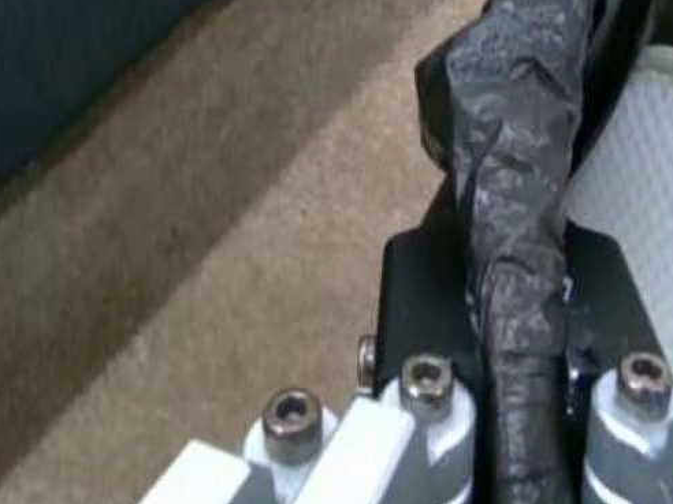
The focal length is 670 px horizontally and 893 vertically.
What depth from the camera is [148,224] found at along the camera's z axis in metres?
0.502

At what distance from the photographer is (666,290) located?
0.479 feet

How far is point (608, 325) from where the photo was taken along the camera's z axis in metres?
0.102

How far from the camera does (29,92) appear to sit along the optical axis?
0.934 ft

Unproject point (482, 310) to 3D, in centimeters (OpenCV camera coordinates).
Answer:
(2.3, 0.7, 10.3)

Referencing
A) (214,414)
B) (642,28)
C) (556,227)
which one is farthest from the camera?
(214,414)

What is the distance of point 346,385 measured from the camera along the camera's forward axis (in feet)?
1.498

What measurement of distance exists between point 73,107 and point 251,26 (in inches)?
10.89

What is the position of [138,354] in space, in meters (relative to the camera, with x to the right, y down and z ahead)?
(-0.129, 0.051, 0.469)

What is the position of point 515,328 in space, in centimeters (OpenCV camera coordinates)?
(2.7, 0.9, 9.9)

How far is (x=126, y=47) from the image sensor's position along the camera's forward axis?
31.0 centimetres

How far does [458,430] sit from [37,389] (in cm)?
42.7

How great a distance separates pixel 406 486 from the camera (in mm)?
82

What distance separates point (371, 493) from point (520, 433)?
0.028m

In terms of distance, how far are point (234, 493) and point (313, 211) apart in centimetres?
42.5

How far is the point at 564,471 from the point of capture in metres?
0.092

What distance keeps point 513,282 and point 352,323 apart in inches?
14.72

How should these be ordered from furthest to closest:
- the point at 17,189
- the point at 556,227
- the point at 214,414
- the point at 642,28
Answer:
the point at 17,189, the point at 214,414, the point at 642,28, the point at 556,227

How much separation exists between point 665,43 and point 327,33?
0.428 meters

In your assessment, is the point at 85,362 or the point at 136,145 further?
the point at 136,145

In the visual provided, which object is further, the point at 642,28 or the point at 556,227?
the point at 642,28

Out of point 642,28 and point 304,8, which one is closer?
point 642,28

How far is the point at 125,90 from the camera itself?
0.544 metres
